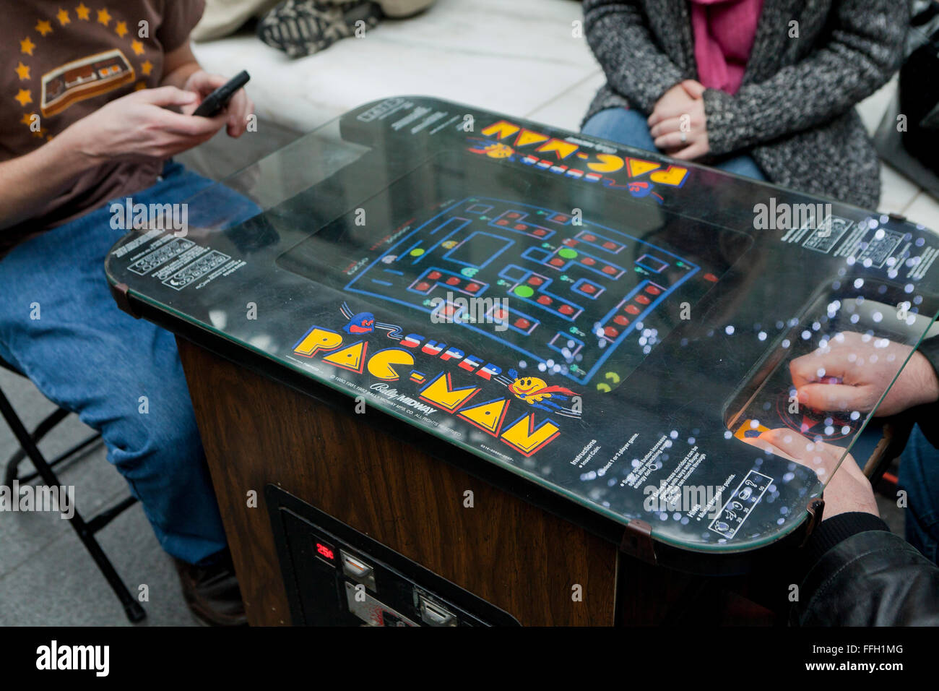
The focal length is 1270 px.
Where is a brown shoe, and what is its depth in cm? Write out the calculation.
Position in the image: (212, 593)
Endpoints: (175, 559), (241, 625)
Size in the image = √((241 − 175)² + (625 − 559)²) = 93 px
Actual size ≈ 15.5 cm
Distance from the camera = focal length × actual size / size in the image = 1270 × 15.5 / 93 = 211.7 cm
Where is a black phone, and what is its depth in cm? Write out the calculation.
Position in the image: (222, 96)
Endpoints: (197, 115), (247, 72)
Size in the image = √((247 − 197)² + (115 − 72)²) = 66 px
Actual size ≈ 9.4 cm
Distance from the camera = focal length × actual size / size in the image = 1270 × 9.4 / 66 = 180.9 cm
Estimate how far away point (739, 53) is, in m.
2.217
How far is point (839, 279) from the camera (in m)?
1.620
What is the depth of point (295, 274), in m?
1.652
